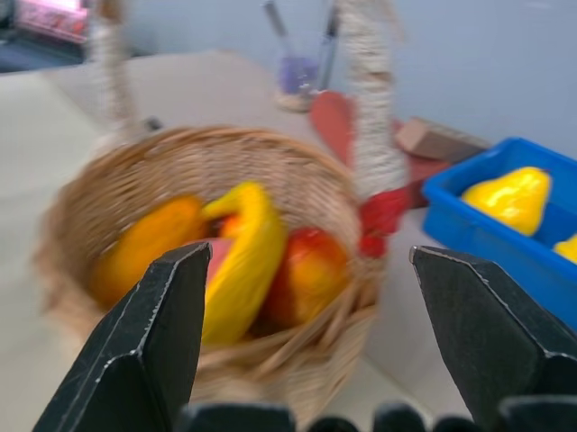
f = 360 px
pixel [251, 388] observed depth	13.9 cm
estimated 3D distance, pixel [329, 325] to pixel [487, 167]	39.6 cm
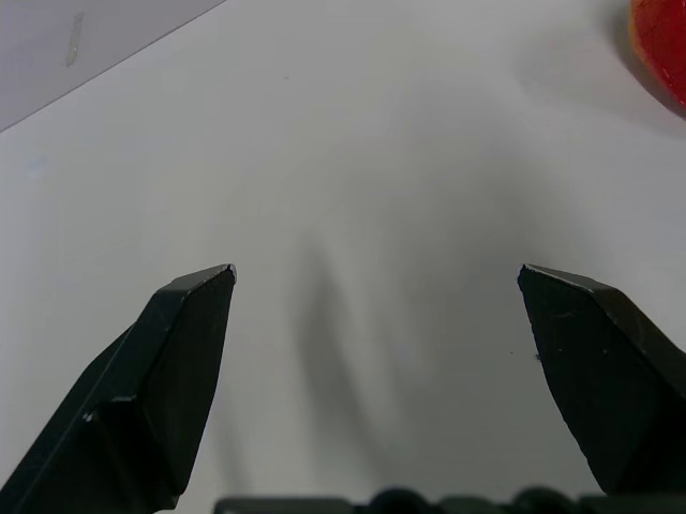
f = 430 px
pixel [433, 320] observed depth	15.4 cm
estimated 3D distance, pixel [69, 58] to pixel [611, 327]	35.3 cm
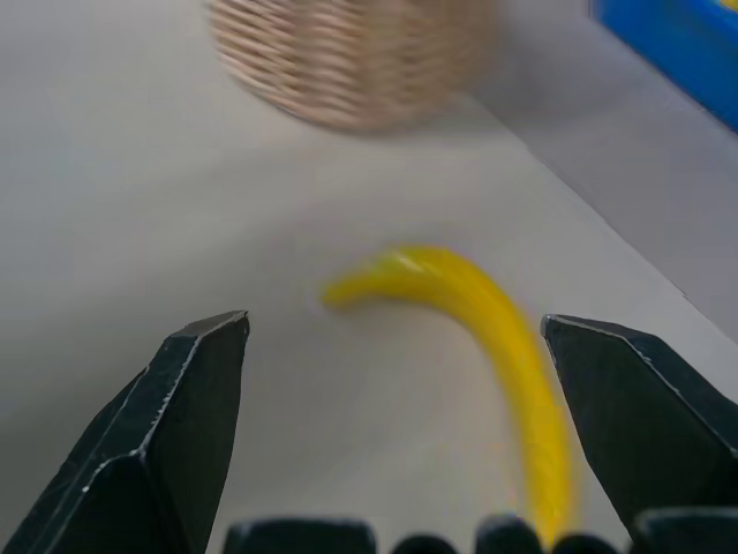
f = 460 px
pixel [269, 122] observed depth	28.9 cm
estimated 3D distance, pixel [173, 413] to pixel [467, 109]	30.7 cm
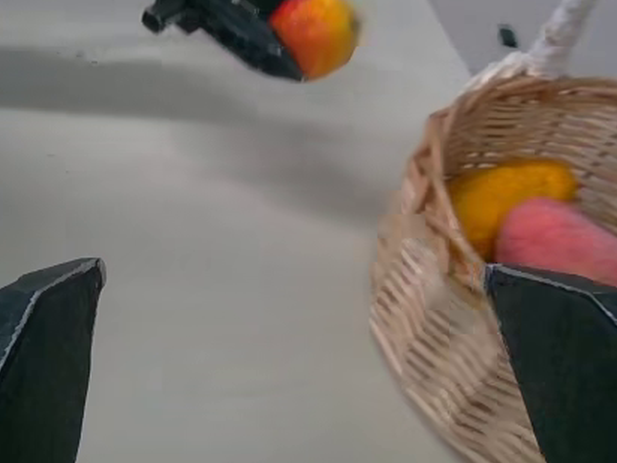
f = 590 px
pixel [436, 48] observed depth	51.9 cm
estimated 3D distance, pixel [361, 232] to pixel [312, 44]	12.0 cm
